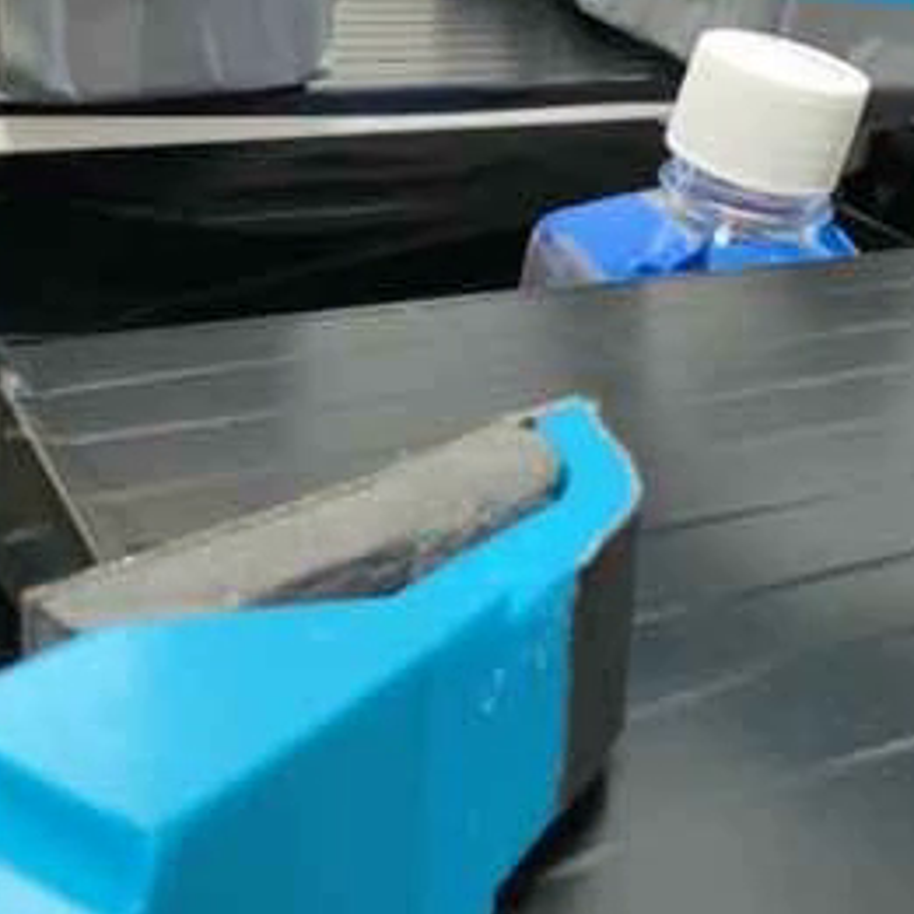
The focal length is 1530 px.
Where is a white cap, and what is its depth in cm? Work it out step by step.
Pixel: (768, 110)
Edge pixels: (685, 87), (851, 142)
Apparent size = √((851 − 685)² + (142 − 87)²) = 175 px
Actual size ≈ 3.8 cm
Distance from the camera = focal length × actual size ÷ apparent size = 1530 × 3.8 ÷ 175 = 33.2 cm
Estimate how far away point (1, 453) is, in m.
0.228
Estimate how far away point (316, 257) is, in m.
0.688
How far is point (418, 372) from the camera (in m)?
0.247
